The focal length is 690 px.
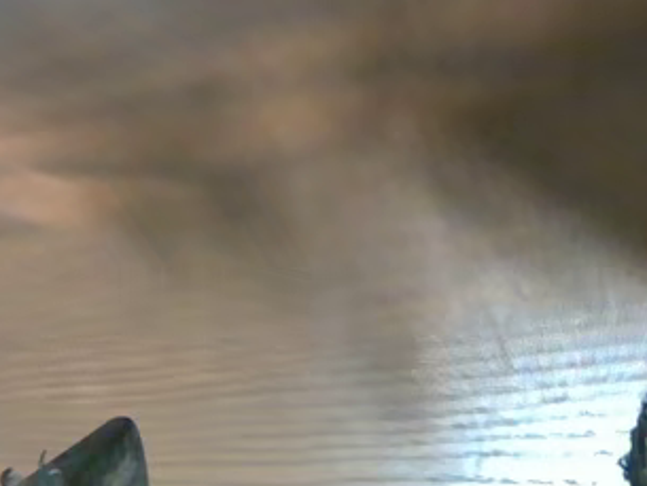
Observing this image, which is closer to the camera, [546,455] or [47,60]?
[546,455]

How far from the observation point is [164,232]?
0.201 meters

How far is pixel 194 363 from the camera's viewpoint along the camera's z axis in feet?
0.652

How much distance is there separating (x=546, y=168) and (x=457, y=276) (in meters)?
0.031

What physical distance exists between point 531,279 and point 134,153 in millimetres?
122

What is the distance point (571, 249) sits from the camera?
0.459 feet

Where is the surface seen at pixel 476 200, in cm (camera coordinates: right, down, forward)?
(3.4, -0.9, 15.1)

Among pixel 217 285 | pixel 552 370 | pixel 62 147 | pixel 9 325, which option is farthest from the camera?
pixel 9 325

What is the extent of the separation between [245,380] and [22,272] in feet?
0.319

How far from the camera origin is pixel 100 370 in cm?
22.0

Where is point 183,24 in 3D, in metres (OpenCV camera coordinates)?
(-0.038, -0.060, 0.193)

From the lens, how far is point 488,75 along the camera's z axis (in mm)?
147

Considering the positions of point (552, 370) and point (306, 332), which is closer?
point (552, 370)

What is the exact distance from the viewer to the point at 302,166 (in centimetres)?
17.4

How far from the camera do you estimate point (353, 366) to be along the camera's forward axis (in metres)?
0.171

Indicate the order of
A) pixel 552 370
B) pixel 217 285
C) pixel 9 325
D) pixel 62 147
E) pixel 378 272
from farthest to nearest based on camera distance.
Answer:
pixel 9 325 > pixel 62 147 > pixel 217 285 > pixel 378 272 > pixel 552 370

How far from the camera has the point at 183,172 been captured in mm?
196

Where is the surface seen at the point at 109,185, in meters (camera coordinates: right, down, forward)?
(-0.064, -0.017, 0.213)

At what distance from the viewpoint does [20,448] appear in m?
0.245

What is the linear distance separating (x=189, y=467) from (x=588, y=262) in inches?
5.05

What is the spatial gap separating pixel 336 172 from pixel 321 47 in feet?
0.102

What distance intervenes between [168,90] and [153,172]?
0.079 feet
